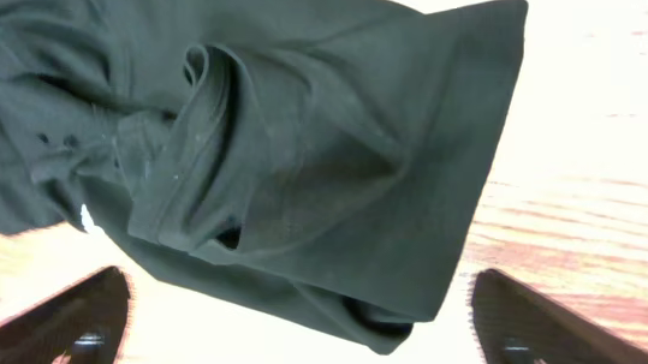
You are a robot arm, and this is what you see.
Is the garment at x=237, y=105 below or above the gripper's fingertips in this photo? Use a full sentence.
In the photo, the garment at x=237, y=105 is above the gripper's fingertips.

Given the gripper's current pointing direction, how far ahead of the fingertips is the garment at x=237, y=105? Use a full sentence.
In the pointing direction, the distance still to close between the jaws and the garment at x=237, y=105 is 13.1 centimetres.

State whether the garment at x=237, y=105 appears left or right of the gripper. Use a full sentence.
To line up with the garment at x=237, y=105, the gripper must shift left.

